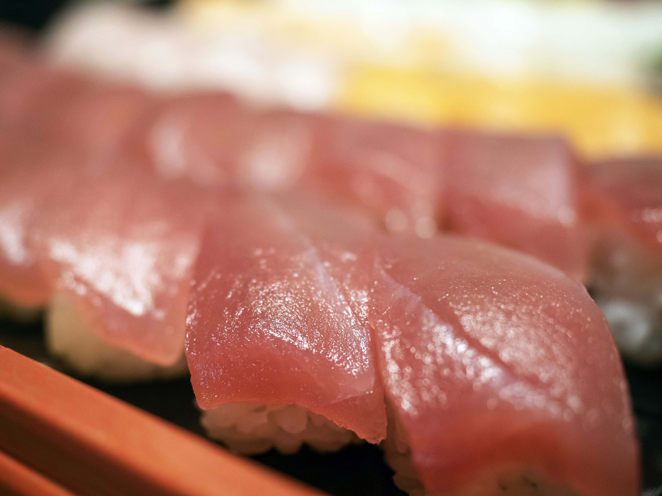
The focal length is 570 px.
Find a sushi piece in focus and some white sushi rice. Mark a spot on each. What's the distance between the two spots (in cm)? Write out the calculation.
Sushi piece in focus: at (283, 328), depth ≈ 8.4 cm
White sushi rice: at (273, 428), depth ≈ 9.2 cm
Offset across the image ≈ 1.8 cm
Depth offset = 9.2 − 8.4 = 0.8 cm
Distance = √(offset across the image² + depth offset²) = √(1.8² + 0.8²) = 2.0 cm
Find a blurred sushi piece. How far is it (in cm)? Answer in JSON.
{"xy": [517, 196], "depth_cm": 11.9}
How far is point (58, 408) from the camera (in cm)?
7.4
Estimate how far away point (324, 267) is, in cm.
9.1
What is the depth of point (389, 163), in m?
0.131
